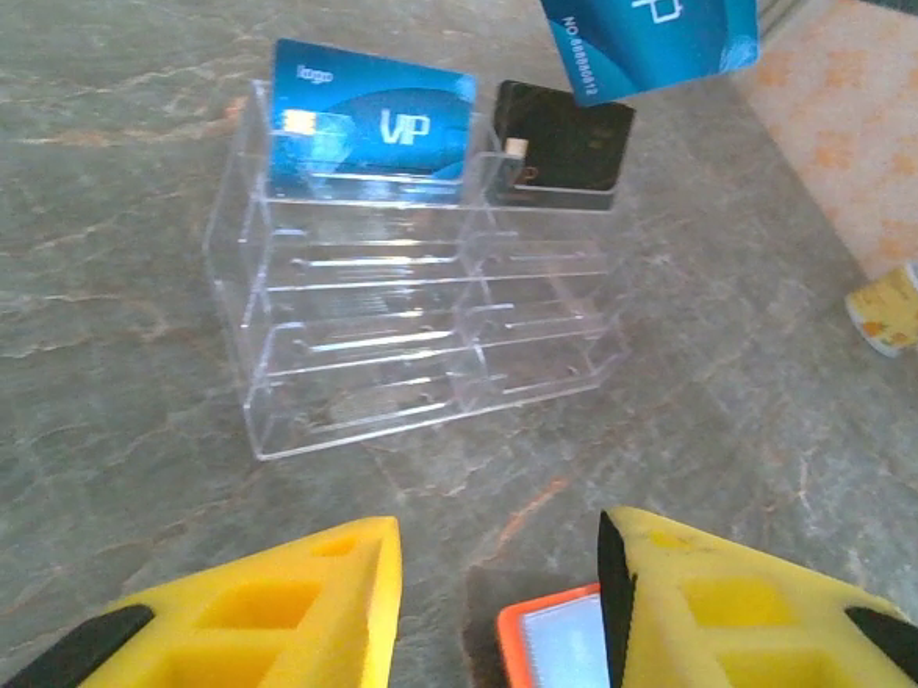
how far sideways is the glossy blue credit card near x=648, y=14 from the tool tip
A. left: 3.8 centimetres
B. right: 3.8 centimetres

B

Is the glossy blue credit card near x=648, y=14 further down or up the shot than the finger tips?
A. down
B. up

B

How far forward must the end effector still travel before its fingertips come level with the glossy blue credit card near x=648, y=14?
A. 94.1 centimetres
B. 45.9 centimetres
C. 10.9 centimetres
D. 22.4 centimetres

C

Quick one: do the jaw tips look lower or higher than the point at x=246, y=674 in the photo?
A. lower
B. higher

B

